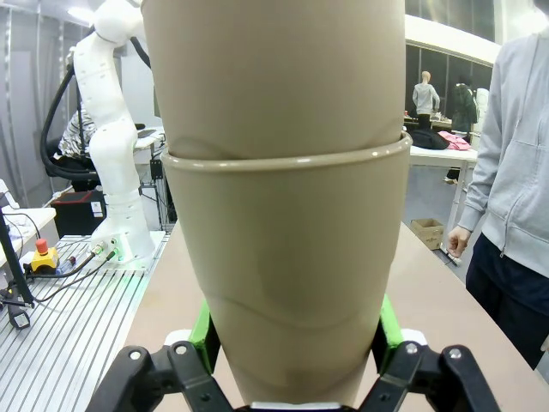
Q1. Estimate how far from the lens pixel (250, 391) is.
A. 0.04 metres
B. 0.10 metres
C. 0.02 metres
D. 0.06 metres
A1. B

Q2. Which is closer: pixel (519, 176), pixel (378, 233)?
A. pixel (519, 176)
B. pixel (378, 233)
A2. B

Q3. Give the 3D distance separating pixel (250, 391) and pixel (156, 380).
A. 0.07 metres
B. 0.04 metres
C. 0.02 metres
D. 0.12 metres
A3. B

